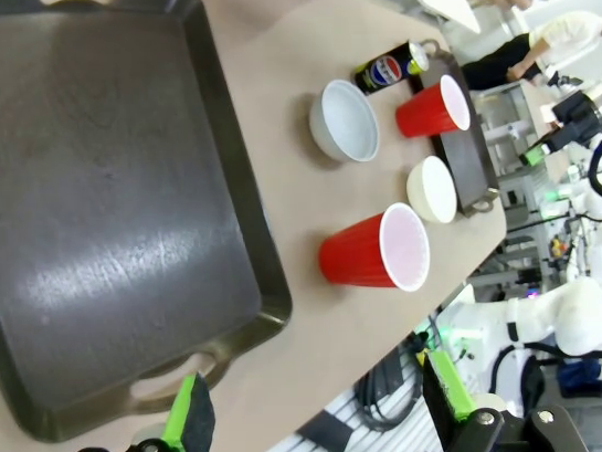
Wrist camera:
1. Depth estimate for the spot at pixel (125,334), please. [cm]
I'd say 31.6 cm.
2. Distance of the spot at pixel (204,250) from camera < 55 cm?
Yep
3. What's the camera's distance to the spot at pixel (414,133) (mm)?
Maybe 714 mm.
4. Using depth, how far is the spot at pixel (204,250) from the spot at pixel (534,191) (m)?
About 2.584 m, straight-line.
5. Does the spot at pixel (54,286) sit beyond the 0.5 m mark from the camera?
Nope
